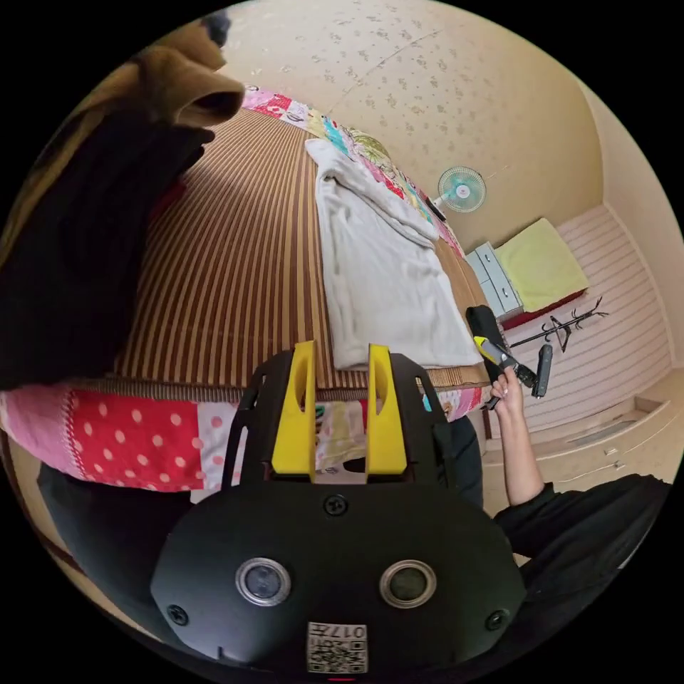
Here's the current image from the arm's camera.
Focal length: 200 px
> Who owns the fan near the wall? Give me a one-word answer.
Unknown
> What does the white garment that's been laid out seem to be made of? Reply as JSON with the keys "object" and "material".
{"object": "white garment", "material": "fabric"}
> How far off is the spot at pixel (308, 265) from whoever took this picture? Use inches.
About 9.8 inches.
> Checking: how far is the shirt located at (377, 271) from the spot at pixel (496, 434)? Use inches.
About 124.7 inches.
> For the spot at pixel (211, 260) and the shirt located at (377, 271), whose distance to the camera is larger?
The shirt located at (377, 271).
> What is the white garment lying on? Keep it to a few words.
A brown striped mat
